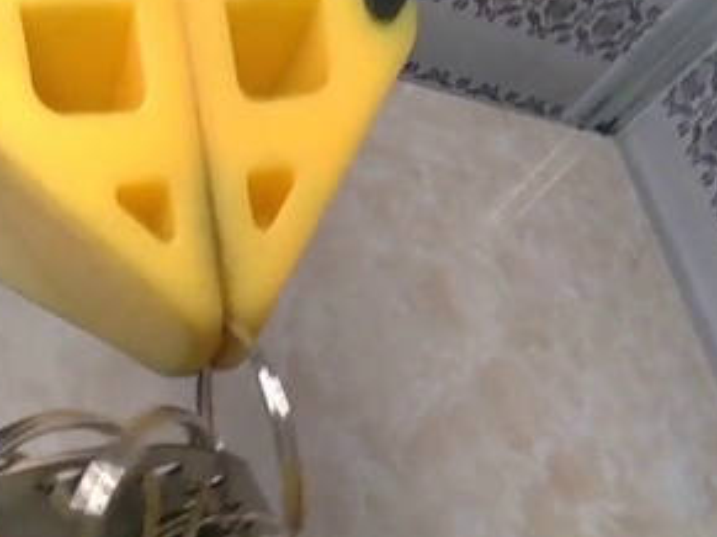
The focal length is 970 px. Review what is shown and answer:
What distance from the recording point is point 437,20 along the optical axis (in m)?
0.866

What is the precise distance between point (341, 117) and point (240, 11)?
0.046 feet

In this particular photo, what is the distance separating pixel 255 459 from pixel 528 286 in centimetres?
29.9

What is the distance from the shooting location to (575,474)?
0.653 meters

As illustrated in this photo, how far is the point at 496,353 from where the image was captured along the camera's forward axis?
681 millimetres

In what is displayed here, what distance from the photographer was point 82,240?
87 millimetres

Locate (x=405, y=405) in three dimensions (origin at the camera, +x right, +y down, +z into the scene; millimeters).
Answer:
(29, 86, 609)

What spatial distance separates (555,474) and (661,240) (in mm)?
321

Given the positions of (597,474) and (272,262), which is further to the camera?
(597,474)

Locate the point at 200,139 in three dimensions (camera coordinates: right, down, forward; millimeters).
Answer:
(-15, -12, 91)

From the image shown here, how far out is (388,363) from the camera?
2.037 ft

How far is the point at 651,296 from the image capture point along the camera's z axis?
824mm

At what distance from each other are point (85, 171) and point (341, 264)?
1.855 feet

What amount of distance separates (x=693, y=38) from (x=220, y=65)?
0.906 meters

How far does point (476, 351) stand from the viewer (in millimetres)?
672

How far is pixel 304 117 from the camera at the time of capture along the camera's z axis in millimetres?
95

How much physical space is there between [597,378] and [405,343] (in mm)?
171

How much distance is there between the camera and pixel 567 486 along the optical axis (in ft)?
2.107

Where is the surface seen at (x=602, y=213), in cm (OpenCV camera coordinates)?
(20.8, -4.7, 85.7)

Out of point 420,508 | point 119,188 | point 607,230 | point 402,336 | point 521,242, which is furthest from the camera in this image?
point 607,230

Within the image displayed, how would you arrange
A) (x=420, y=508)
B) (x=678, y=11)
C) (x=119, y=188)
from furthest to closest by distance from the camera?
(x=678, y=11) → (x=420, y=508) → (x=119, y=188)

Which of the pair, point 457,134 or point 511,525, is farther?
point 457,134

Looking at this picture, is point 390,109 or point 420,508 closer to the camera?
point 420,508
